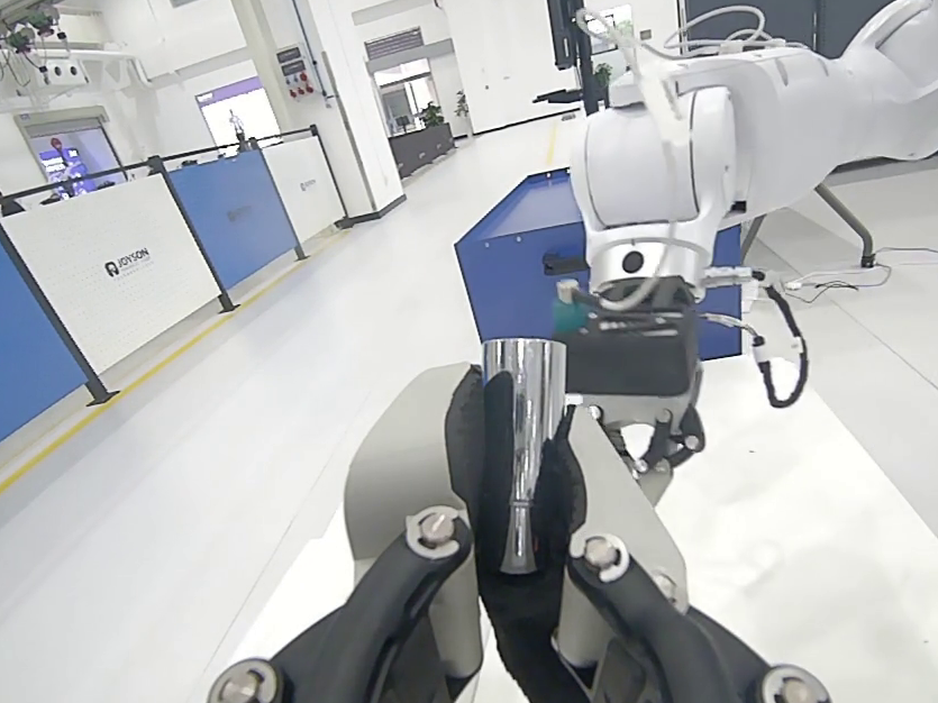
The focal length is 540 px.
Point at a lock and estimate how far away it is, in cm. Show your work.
Pixel: (526, 409)
Opposite edges: (524, 338), (524, 574)
Size in pixels = 574 - 338 = 236 px
True size ~ 5.3 cm
Distance from the camera = focal length * true size / size in pixels = 540 * 5.3 / 236 = 12.1 cm
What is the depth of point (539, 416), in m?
0.123
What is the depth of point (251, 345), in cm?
339.0
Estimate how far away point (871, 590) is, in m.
0.411
